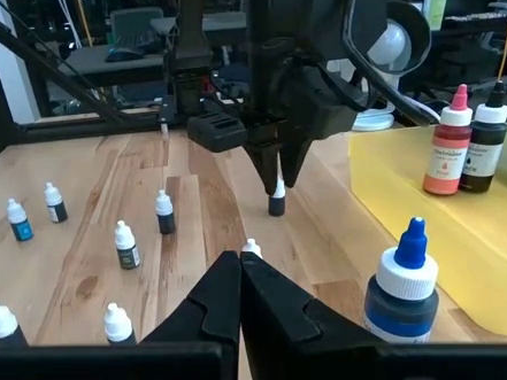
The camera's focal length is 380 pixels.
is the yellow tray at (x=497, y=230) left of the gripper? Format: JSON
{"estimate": false}
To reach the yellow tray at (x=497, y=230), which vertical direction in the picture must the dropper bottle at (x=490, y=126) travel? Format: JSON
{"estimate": "down"}
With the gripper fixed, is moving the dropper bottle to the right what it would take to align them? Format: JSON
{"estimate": false}
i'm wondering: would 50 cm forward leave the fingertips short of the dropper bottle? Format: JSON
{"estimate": false}
